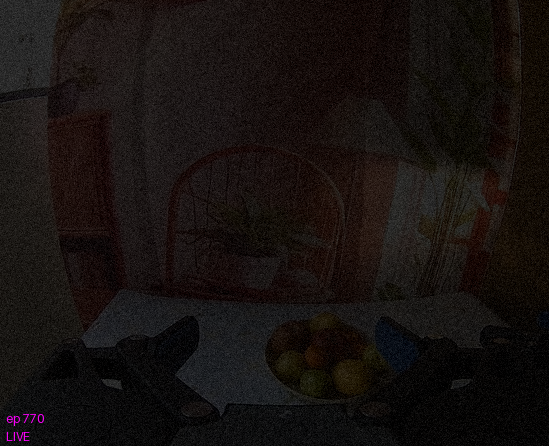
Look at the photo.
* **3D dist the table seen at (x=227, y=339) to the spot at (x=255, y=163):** 13.9 inches
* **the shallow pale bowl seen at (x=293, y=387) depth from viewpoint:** 15.2 inches
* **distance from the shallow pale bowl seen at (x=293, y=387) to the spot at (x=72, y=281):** 25.9 inches
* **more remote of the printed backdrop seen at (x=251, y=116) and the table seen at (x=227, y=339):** The printed backdrop
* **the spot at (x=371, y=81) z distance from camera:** 22.7 inches
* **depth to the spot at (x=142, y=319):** 20.8 inches
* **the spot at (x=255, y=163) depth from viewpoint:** 24.6 inches
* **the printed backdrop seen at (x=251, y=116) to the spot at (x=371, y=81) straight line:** 10.5 inches
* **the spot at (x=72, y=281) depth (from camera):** 26.9 inches
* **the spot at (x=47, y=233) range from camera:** 29.9 inches
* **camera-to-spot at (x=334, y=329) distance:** 17.5 inches
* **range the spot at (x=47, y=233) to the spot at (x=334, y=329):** 34.7 inches
